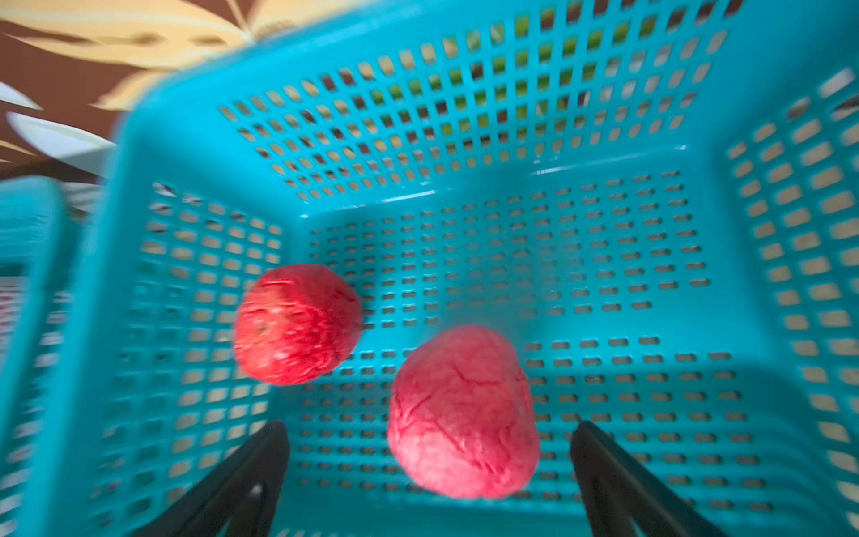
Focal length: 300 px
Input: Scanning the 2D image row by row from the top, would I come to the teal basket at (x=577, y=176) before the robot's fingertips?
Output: yes
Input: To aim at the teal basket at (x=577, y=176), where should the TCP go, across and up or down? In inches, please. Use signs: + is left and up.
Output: [-3.8, 2.0]
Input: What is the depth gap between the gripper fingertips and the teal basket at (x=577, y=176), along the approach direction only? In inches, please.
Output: 5.4
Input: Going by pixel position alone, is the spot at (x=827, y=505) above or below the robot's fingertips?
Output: below
